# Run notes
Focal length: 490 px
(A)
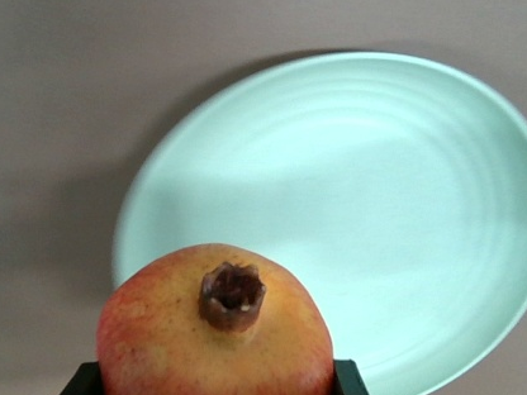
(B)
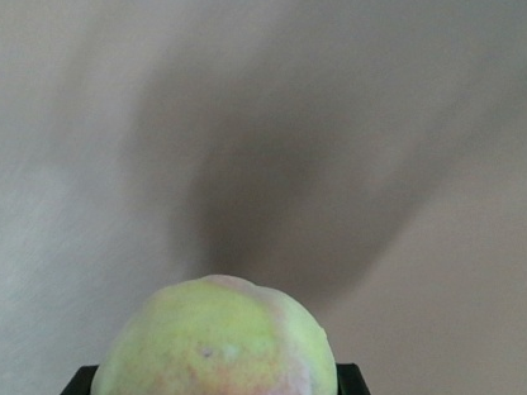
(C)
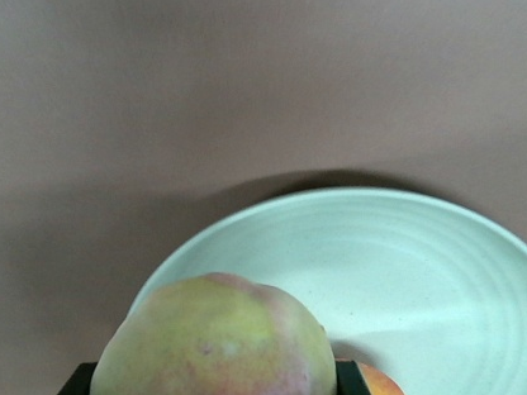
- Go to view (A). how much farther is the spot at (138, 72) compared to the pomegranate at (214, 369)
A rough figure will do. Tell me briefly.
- 0.10m behind.
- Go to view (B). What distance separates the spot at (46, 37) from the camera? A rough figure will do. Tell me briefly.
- Around 0.16m.
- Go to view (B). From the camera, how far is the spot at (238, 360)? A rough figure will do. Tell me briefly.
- About 0.12m from the camera.
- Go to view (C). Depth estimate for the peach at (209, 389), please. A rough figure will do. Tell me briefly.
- Roughly 0.11m from the viewpoint.
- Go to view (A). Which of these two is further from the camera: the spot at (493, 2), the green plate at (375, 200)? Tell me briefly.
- Looks like the green plate at (375, 200).
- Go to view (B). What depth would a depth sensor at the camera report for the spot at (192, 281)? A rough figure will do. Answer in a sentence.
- I'd say 0.14m.
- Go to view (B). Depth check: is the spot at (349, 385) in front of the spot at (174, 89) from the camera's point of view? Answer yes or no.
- Yes.
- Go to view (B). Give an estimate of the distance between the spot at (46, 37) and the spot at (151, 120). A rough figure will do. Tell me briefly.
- 0.04m or so.
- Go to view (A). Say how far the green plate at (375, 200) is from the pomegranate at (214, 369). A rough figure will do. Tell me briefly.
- Roughly 0.16m in a straight line.
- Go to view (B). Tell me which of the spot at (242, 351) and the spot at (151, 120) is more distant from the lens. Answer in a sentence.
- I think the spot at (151, 120).
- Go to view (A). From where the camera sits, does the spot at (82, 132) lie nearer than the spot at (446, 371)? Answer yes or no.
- Yes.
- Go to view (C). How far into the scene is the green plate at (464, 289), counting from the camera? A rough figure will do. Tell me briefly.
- Maybe 0.23m.
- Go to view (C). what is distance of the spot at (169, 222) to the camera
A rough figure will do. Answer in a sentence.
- The camera is 0.23m from the spot at (169, 222).
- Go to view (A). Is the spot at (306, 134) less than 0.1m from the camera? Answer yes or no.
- No.
